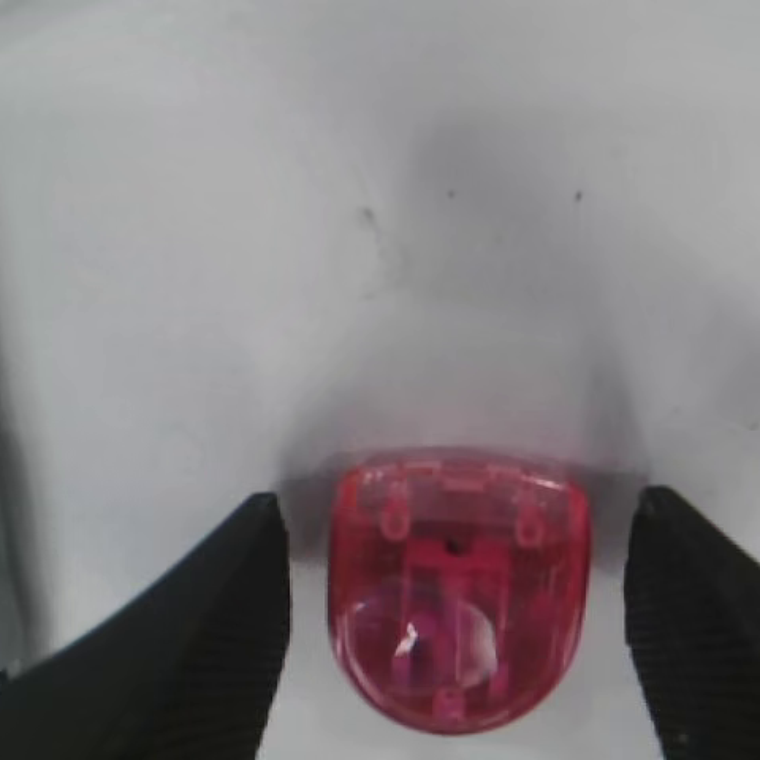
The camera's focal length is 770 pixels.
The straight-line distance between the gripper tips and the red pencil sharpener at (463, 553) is 1.3 cm.
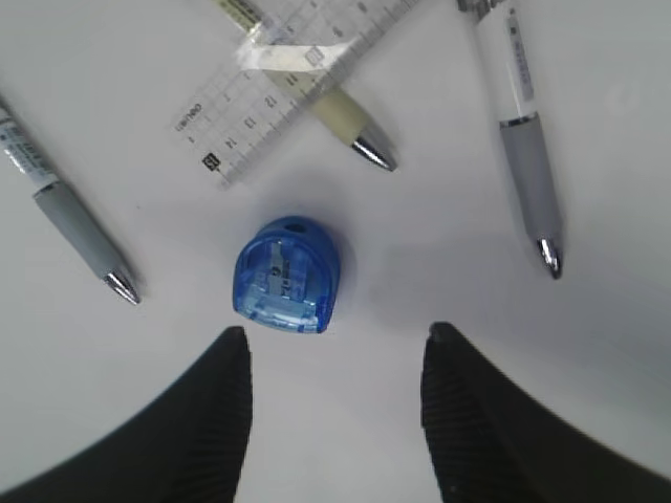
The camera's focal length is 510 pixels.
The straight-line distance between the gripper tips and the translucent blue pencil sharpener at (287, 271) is 6.1 cm.
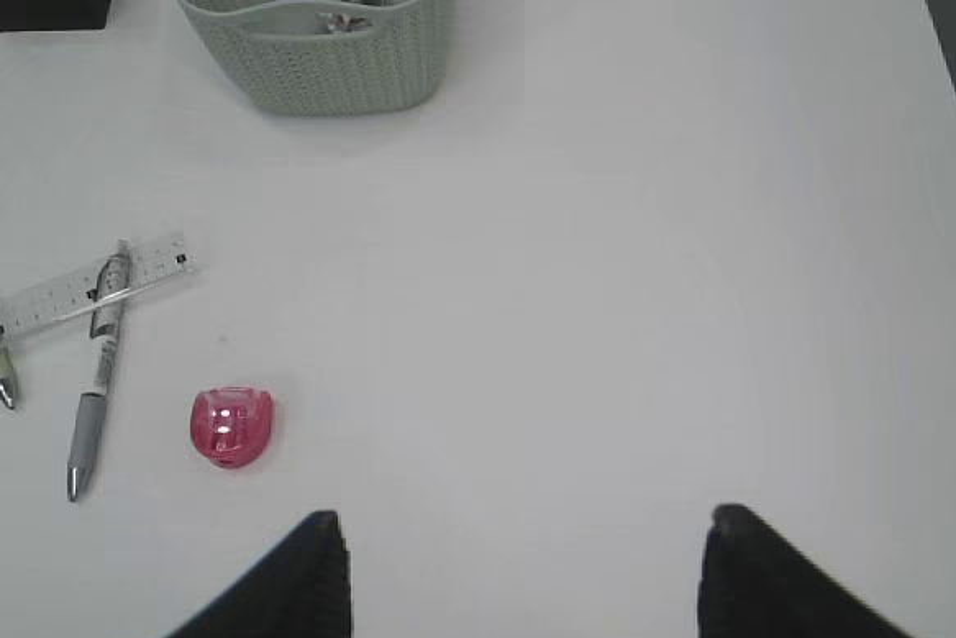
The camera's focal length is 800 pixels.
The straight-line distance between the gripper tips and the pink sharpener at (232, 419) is 32.1 cm.
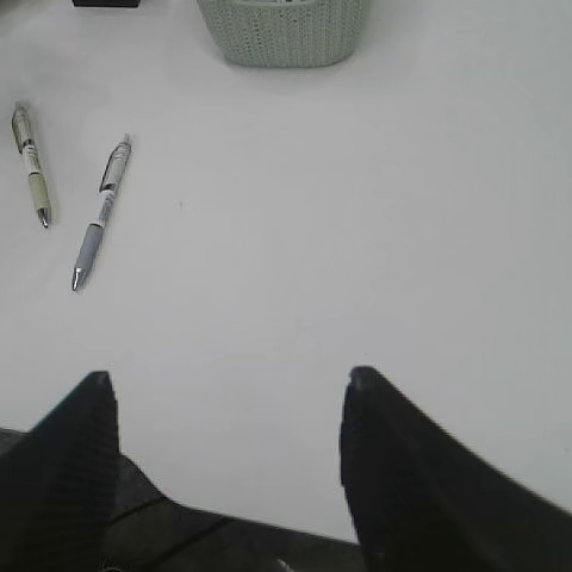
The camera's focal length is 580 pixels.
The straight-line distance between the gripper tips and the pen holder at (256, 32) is 42.0 cm.
